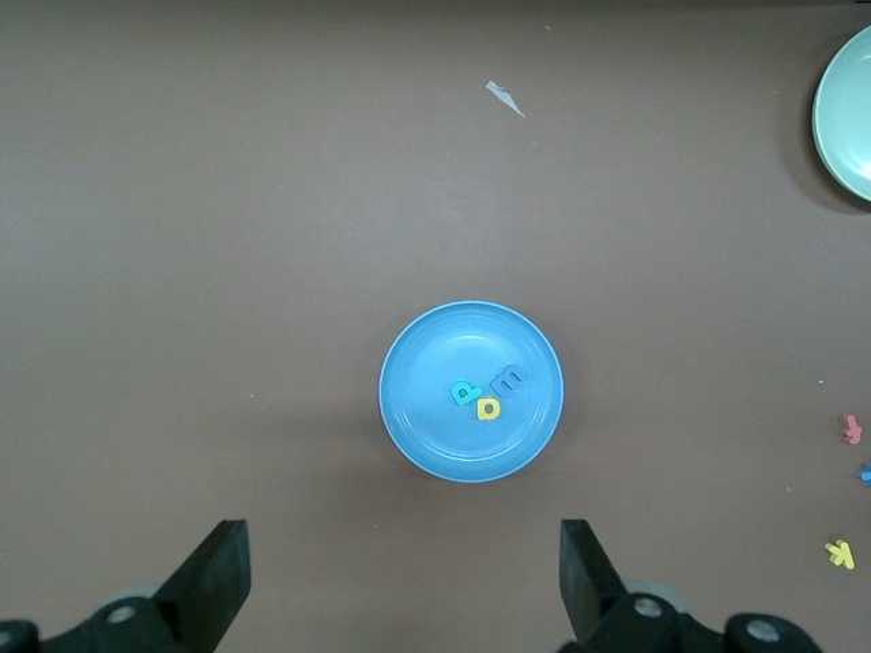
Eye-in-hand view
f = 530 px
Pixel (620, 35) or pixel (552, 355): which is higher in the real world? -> pixel (552, 355)
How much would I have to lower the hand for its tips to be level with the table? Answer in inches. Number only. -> 16.6
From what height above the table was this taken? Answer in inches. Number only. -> 22.9
